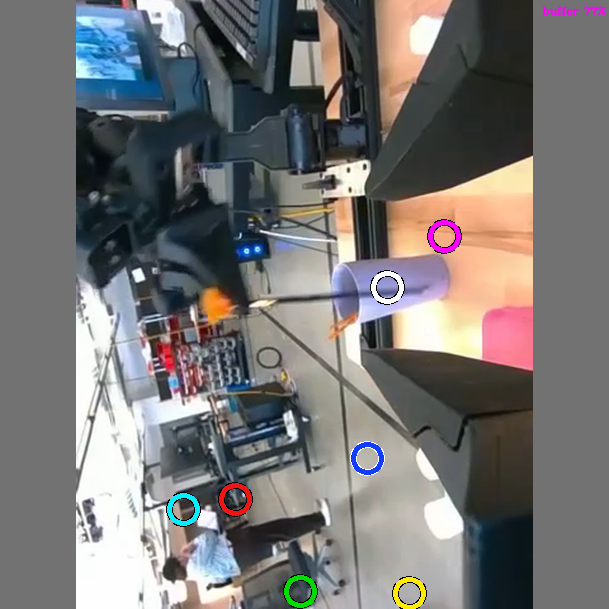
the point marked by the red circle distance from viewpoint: 3.88 metres
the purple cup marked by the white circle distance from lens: 0.47 metres
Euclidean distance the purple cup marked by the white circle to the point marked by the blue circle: 2.79 metres
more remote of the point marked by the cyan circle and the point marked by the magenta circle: the point marked by the cyan circle
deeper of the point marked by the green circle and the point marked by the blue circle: the point marked by the green circle
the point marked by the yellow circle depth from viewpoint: 2.73 metres
